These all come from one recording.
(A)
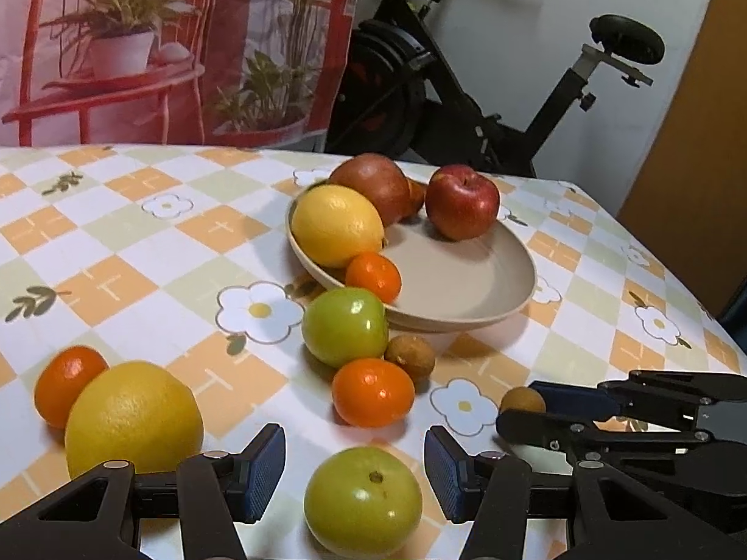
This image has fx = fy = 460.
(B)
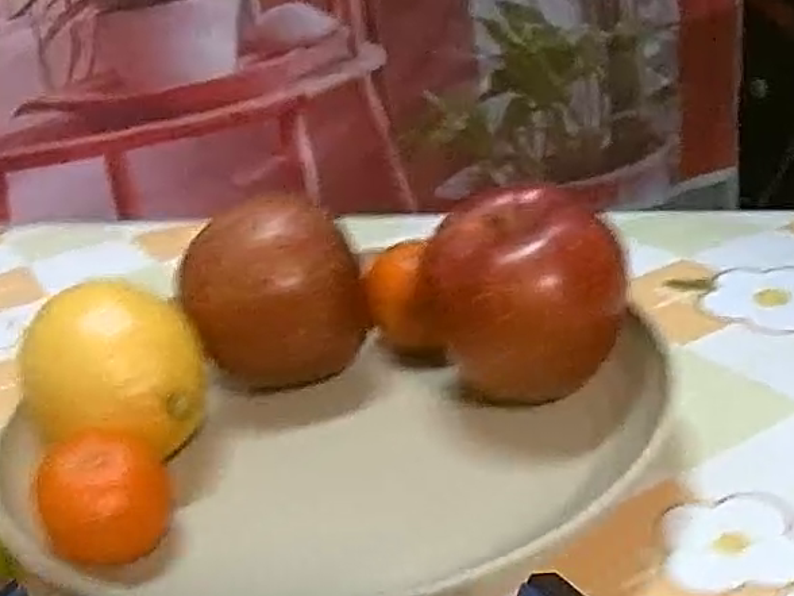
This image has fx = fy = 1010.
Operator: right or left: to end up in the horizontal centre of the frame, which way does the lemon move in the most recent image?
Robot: right
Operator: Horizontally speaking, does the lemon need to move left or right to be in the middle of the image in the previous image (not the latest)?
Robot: right
